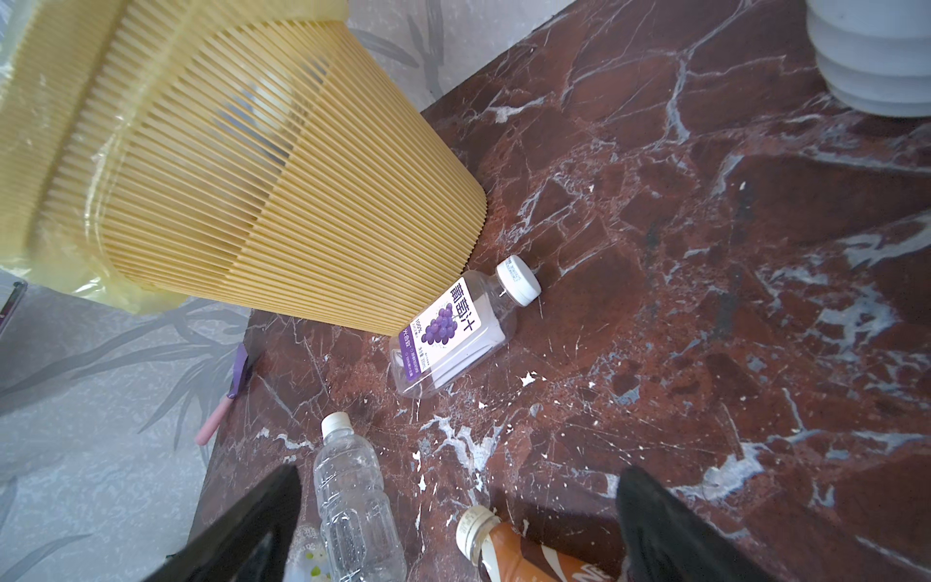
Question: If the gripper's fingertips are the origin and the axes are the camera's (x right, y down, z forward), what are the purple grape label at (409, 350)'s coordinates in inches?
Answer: [-1.7, 0.1, 8.8]

